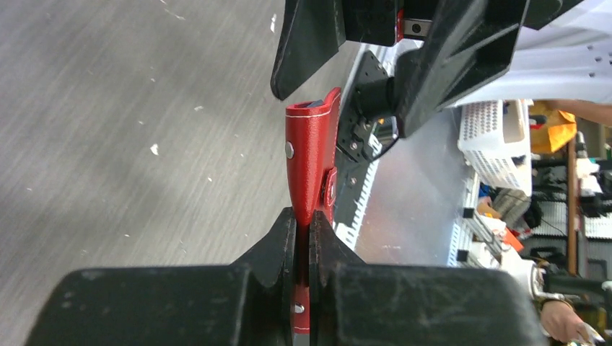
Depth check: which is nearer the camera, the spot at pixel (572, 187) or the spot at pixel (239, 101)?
the spot at pixel (239, 101)

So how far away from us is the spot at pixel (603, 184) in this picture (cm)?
265.5 cm

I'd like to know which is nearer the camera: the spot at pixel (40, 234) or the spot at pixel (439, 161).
the spot at pixel (40, 234)

